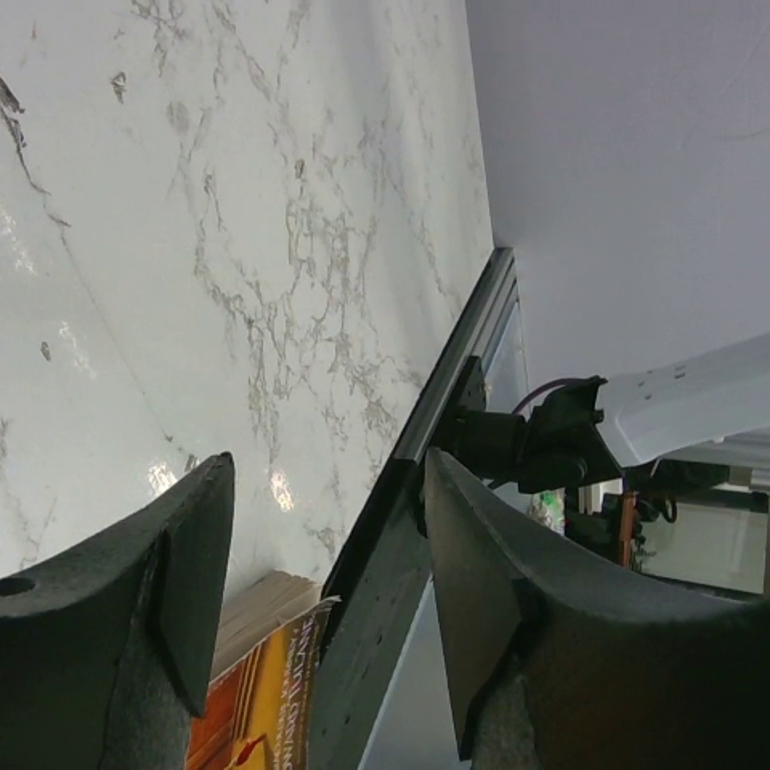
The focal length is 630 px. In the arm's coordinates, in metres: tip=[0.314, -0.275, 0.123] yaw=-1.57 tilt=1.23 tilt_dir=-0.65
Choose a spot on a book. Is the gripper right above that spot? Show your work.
Book: at (252, 729)
Going straight down, the gripper lands at: (29, 439)
Offset right in the image ≈ 0.102 m
Offset up in the image ≈ -0.148 m
Image right, in the arm's axes = (cos(yaw), sin(yaw)) = (cos(-1.57), sin(-1.57)) = (0.001, -1.000)
Image up, in the arm's axes = (-sin(yaw), cos(yaw)) = (1.000, 0.001)
Move = offset right * image right + offset up * image up = 0.102 * (0.001, -1.000) + (-0.148) * (1.000, 0.001) = (-0.148, -0.102) m
Target = tip + move = (0.314, -0.275) + (-0.148, -0.102) = (0.166, -0.377) m
Length of the move = sqrt((-0.148)^2 + (-0.102)^2) = 0.180 m
Lined up (within 0.02 m)? 0.180 >= 0.02, so no
